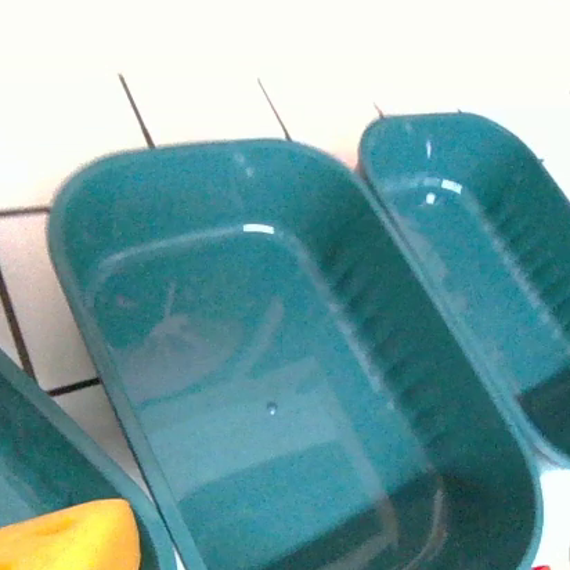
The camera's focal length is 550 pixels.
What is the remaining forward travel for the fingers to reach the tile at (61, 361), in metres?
The along-axis distance from the fingertips to the tile at (61, 361) works out to 0.151 m.
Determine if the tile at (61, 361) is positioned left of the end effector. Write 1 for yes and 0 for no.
1
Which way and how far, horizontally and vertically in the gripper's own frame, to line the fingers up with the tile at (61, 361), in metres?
In the gripper frame, pointing the fingers straight at the tile at (61, 361) calls for a shift of 0.135 m to the left and 0.054 m down.
